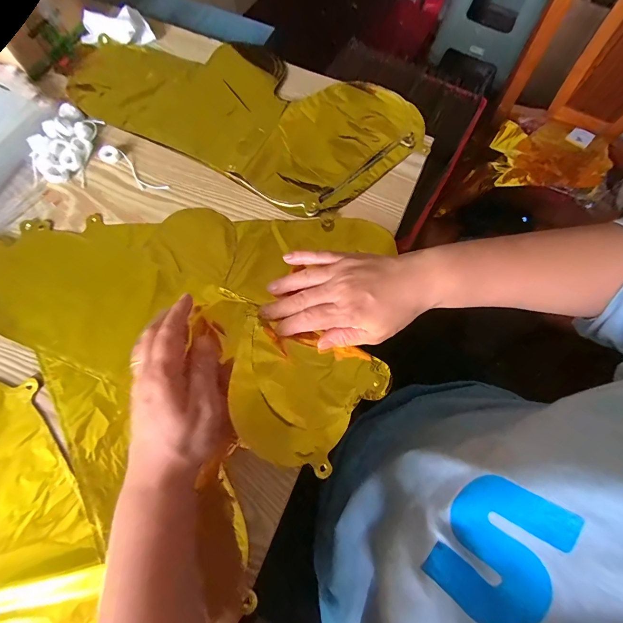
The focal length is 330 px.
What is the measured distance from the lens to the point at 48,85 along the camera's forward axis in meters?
0.438

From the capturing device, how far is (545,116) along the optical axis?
0.770 metres

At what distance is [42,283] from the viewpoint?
1.147ft

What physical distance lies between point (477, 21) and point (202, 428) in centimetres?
202.4

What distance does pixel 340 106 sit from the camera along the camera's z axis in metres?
0.417

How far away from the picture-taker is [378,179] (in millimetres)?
389

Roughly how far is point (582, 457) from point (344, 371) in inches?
7.15

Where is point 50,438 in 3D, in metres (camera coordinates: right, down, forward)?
(-0.233, 0.114, 0.306)

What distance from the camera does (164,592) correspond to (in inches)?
8.79

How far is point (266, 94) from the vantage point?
0.435 meters

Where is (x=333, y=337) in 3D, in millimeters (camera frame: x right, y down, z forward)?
(21, 24, 310)

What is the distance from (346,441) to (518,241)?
12.17 inches

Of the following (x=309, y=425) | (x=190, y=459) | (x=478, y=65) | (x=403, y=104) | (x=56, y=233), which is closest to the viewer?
(x=190, y=459)

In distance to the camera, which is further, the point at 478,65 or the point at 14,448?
the point at 478,65

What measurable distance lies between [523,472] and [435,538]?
72 mm

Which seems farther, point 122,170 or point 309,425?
point 122,170

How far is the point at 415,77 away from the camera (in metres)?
0.734

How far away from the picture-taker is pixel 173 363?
0.258m

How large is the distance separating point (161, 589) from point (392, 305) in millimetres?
263

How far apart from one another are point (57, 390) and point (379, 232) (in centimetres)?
35.6

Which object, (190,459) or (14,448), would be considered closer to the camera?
(190,459)

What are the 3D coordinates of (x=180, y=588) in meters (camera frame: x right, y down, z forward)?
(-0.090, 0.192, 0.233)

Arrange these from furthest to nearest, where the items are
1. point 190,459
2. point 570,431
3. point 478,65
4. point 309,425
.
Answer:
point 478,65 → point 309,425 → point 190,459 → point 570,431
